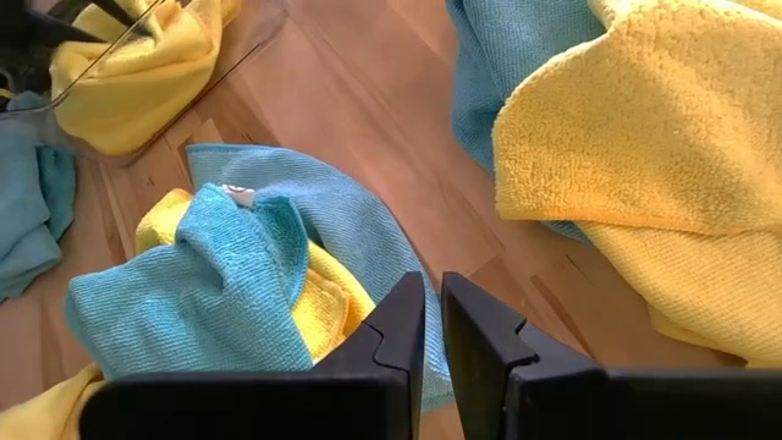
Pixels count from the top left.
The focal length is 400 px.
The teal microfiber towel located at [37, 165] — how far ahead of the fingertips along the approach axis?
26.7 cm
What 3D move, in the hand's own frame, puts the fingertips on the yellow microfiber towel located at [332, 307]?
4.6 cm to the left, 6.3 cm down and 8.7 cm forward
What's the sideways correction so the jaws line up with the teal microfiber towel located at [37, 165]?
35.2 cm to the left
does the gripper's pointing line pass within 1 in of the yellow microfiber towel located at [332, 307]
Nope
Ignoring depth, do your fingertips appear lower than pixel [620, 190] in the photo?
Yep
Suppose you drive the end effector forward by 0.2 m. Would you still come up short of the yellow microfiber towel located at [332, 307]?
Nope
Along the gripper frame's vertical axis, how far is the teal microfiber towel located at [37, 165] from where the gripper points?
2.6 cm down
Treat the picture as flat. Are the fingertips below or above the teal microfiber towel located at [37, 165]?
Below
